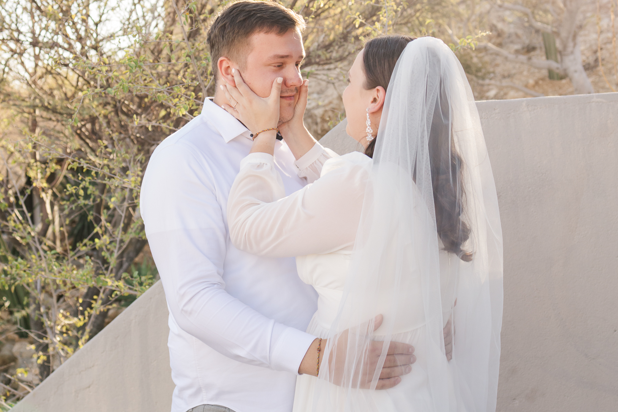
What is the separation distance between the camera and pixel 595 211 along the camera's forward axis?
2748 millimetres

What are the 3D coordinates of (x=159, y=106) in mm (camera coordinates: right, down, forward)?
(-1298, -861, 4655)

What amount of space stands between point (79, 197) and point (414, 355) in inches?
215

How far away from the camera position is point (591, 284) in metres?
2.76

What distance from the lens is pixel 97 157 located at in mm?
4355

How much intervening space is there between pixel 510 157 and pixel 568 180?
310 millimetres

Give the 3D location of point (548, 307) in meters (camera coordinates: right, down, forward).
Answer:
(1.22, 0.52, 2.78)

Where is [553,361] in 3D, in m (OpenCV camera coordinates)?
(1.25, 0.80, 2.79)

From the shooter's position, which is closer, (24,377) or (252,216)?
(252,216)

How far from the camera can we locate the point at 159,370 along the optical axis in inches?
111

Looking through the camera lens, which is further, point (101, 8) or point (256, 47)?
point (101, 8)

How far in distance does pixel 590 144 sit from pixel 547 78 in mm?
9055

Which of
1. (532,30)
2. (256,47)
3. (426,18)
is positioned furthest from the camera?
(532,30)

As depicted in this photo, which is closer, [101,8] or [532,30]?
[101,8]

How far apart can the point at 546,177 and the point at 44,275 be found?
374 cm

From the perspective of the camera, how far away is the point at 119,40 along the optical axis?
4161 millimetres

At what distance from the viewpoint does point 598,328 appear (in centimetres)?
276

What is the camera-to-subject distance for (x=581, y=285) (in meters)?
2.76

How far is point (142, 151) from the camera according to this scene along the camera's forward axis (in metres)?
4.78

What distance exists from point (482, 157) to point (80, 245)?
3988 mm

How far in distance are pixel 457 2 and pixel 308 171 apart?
28.6 feet

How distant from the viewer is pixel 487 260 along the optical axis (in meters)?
1.83

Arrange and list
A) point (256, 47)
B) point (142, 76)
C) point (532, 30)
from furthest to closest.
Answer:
1. point (532, 30)
2. point (142, 76)
3. point (256, 47)
